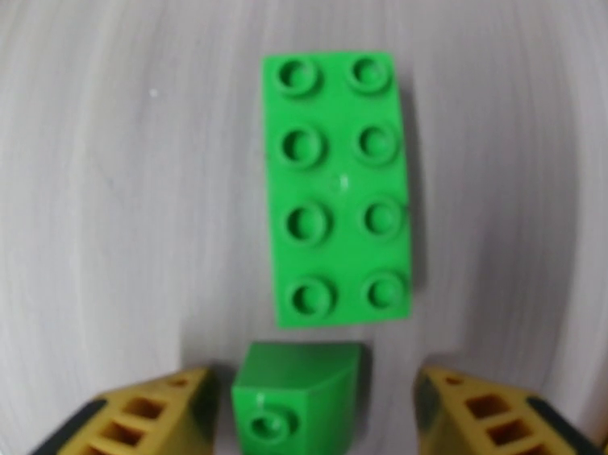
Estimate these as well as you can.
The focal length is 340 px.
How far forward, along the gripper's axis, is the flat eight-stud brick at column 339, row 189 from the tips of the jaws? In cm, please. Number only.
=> 0.9
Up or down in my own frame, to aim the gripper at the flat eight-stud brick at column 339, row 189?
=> up
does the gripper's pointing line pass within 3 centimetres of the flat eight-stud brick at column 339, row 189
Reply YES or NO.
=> NO.
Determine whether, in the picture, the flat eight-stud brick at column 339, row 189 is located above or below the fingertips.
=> Above.
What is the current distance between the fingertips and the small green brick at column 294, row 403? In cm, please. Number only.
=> 3.0
